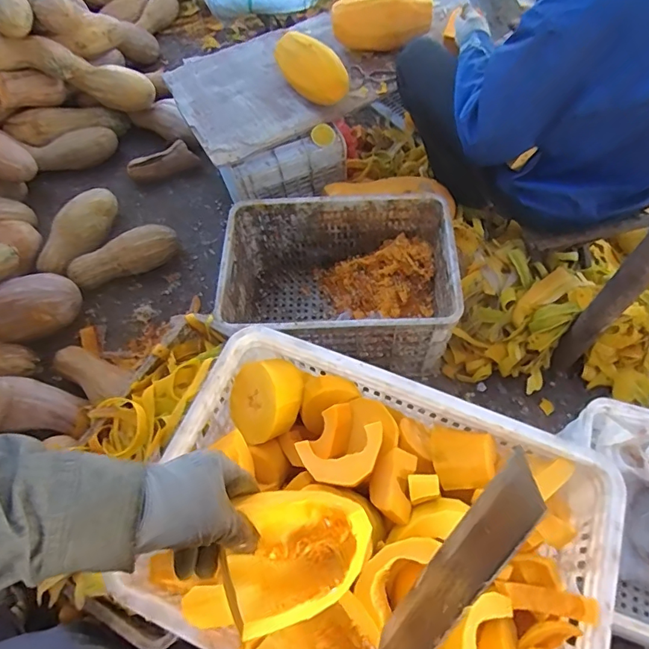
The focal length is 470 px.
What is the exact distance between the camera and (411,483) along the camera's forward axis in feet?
1.848

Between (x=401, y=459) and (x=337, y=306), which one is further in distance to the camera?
(x=337, y=306)

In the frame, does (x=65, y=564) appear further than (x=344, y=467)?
No

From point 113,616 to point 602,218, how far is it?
3.901ft

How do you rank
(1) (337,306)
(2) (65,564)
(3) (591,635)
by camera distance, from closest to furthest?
(2) (65,564) → (3) (591,635) → (1) (337,306)

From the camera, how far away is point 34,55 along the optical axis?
60.56 inches

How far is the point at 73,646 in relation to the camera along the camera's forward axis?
0.689 metres

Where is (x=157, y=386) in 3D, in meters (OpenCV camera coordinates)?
(-0.331, 0.122, 0.937)

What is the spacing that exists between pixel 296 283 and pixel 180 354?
47.4 centimetres

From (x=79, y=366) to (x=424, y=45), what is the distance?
4.022ft

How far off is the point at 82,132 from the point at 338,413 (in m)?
1.592

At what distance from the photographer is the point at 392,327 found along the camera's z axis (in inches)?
39.63

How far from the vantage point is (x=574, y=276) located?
1.167m

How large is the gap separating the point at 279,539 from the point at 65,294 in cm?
115.5

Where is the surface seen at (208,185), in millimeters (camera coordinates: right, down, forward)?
(-399, -476, 1620)

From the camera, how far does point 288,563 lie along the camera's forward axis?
16.66 inches

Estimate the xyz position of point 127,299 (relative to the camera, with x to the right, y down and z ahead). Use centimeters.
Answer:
(-60.7, -7.7, 145.9)

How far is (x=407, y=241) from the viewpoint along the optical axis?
4.159ft

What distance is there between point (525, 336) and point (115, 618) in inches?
39.94

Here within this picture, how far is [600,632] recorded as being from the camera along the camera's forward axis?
1.611ft

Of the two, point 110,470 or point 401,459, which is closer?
point 110,470

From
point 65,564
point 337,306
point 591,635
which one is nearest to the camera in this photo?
point 65,564

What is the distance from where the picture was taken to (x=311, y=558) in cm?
42.9
